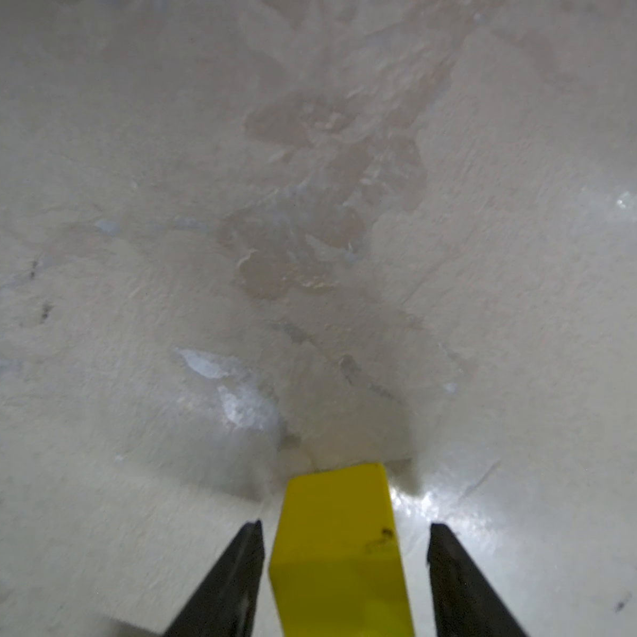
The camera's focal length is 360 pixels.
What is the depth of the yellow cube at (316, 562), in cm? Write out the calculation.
True size ≈ 2.9 cm
Opposite edges: (269, 571), (398, 548)
Size in the image = √((398 − 269)² + (571 − 548)²) = 131 px
Depth = focal length × true size ÷ size in the image = 360 × 2.9 ÷ 131 = 8.0 cm
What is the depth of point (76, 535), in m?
0.11
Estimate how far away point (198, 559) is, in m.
0.11
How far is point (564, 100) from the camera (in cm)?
9.2
